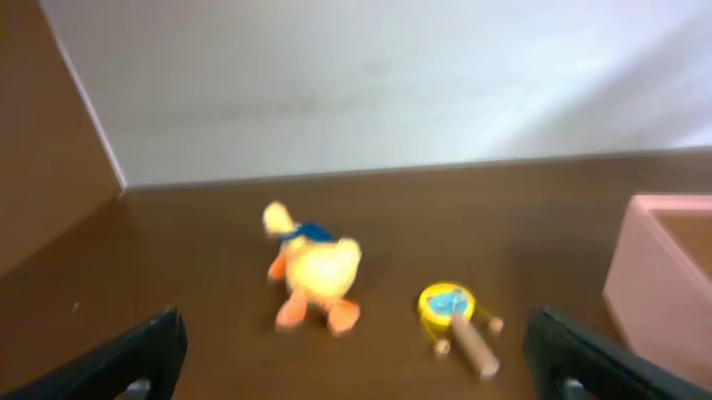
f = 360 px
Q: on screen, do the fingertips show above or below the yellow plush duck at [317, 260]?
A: The fingertips appear below the yellow plush duck at [317, 260] in the photo.
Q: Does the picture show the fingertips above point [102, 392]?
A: Yes.
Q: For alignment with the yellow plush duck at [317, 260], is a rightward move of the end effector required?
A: No.
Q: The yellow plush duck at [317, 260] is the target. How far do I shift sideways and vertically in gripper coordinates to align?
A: The gripper should go 38 mm to the left and 132 mm down.
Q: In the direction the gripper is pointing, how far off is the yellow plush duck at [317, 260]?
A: Still 215 mm.
